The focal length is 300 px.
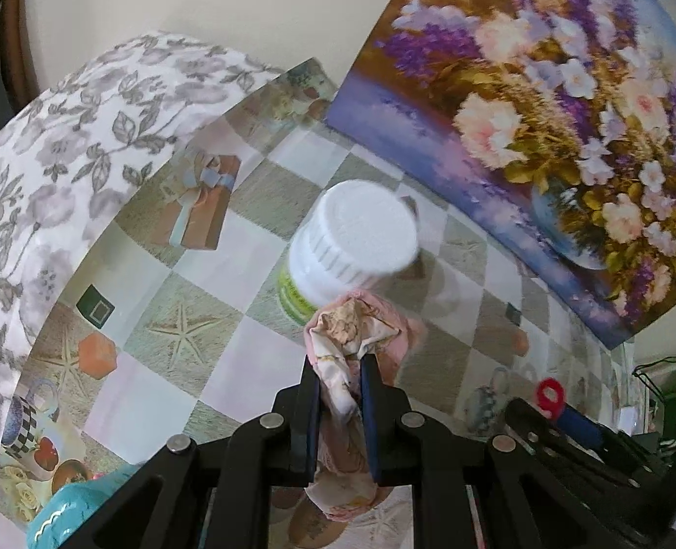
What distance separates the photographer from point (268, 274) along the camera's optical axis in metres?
0.21

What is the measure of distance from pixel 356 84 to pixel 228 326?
253mm

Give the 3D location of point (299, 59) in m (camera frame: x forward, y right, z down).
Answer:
(0.322, -0.050, -0.287)

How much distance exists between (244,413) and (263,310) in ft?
0.23

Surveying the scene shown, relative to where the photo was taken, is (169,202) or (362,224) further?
(169,202)

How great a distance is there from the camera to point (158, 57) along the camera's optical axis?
0.27 m

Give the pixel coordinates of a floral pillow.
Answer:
[35, 186]

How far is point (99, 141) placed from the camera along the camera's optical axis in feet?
0.66

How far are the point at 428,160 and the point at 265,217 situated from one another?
0.18 m

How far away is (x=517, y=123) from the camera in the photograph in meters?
0.23

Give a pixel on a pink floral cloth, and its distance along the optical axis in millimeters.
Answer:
(350, 327), 116 millimeters

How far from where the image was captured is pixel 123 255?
16.7 cm

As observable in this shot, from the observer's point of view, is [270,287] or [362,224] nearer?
[362,224]

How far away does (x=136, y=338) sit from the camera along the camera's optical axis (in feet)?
0.53

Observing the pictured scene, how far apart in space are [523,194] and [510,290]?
107 millimetres

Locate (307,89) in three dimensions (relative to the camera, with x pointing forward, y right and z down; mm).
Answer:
(308, -35, -221)

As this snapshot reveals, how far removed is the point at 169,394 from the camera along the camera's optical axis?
0.16 metres

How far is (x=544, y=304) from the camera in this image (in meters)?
0.31

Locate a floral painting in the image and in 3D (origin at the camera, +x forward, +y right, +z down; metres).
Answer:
[558, 112], at (0.200, 0.213, -0.160)

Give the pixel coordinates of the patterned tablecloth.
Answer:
(221,254)

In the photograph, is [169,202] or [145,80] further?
[145,80]

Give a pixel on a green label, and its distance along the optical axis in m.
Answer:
[296,299], 0.165 m
